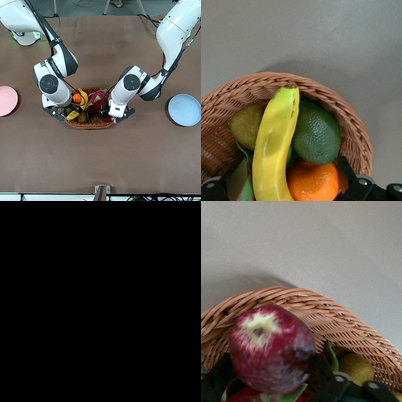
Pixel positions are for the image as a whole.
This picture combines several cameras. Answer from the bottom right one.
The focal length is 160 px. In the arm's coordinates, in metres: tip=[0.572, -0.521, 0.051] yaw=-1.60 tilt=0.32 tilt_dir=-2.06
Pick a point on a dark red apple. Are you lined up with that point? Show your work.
Dark red apple: at (271, 347)
Where the gripper would land: (274, 364)
Error right in the image ~ -0.010 m
Error up in the image ~ 0.041 m
Image right, in the arm's axes = (cos(yaw), sin(yaw)) = (cos(-1.60), sin(-1.60)) = (-0.029, -1.000)
Image up, in the arm's axes = (-sin(yaw), cos(yaw)) = (1.000, -0.029)
Move = error right * image right + error up * image up = -0.010 * (-0.029, -1.000) + 0.041 * (1.000, -0.029) = (0.041, 0.009) m
Goal = tip + move = (0.572, -0.521) + (0.041, 0.009) = (0.613, -0.512) m
Length of the move = sqrt(0.041**2 + 0.009**2) = 0.042 m
Lined up (within 0.02 m)? 0.042 >= 0.02, so no
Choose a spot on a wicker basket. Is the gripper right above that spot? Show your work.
Wicker basket: at (286, 297)
Where the gripper would land: (274, 364)
Error right in the image ~ 0.010 m
Error up in the image ~ 0.071 m
Image right, in the arm's axes = (cos(yaw), sin(yaw)) = (cos(-1.60), sin(-1.60)) = (-0.029, -1.000)
Image up, in the arm's axes = (-sin(yaw), cos(yaw)) = (1.000, -0.029)
Move = error right * image right + error up * image up = 0.010 * (-0.029, -1.000) + 0.071 * (1.000, -0.029) = (0.071, -0.012) m
Goal = tip + move = (0.572, -0.521) + (0.071, -0.012) = (0.643, -0.533) m
Length of the move = sqrt(0.071**2 + (-0.012)**2) = 0.072 m
Lined up (within 0.02 m)? 0.072 >= 0.02, so no
